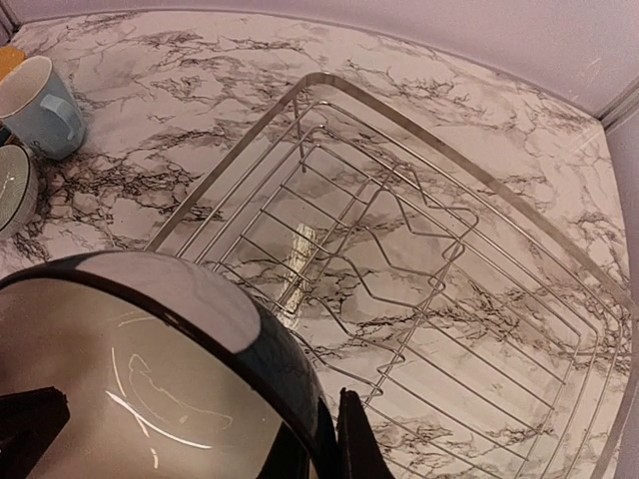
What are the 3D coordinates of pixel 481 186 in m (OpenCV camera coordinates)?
(0.199, -0.059, 0.366)

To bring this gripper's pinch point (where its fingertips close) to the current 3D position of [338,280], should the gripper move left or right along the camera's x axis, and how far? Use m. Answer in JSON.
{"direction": "right", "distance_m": 0.025}

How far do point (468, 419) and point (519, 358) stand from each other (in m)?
0.09

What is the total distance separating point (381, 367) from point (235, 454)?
212 mm

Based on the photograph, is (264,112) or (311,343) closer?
(311,343)

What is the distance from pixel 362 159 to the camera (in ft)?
1.18

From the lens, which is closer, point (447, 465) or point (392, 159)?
point (447, 465)

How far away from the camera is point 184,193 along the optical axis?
0.33 m

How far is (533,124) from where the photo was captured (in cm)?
40.8

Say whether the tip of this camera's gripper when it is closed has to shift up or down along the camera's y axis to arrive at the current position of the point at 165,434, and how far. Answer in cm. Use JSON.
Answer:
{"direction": "down", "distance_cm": 2.6}

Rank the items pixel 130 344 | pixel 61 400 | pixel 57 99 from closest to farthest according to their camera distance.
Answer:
pixel 61 400 → pixel 130 344 → pixel 57 99

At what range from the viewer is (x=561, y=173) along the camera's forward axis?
0.39 meters

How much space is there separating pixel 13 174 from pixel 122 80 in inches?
7.31

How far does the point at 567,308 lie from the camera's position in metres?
0.33

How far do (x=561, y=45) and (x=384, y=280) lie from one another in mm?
453

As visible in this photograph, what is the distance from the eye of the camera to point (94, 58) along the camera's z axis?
0.39m

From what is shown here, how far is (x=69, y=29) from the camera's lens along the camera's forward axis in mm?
410

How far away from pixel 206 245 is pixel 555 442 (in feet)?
1.46

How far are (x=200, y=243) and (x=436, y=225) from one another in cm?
23.9

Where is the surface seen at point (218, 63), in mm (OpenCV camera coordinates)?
(-119, -222, 391)

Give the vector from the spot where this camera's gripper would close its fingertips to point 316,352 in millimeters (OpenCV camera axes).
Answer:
(3, 51, 201)

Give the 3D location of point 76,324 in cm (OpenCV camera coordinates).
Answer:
(-8.2, 3.1, 9.8)

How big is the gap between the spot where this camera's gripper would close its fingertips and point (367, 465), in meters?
0.04

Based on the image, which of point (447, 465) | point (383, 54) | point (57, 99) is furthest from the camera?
point (383, 54)

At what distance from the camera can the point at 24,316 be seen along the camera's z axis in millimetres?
78

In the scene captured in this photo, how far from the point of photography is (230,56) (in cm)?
39.6

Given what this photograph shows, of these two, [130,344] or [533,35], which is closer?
[130,344]
